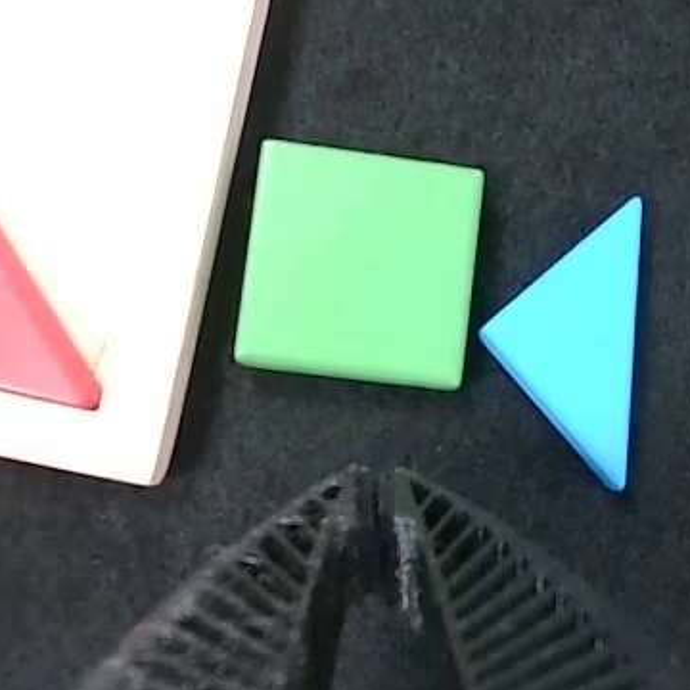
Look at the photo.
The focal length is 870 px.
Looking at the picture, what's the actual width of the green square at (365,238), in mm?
37 millimeters
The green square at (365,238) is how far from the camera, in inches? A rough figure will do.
6 inches
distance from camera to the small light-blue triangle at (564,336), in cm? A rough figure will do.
14 centimeters
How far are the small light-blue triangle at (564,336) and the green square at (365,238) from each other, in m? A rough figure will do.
0.04 meters
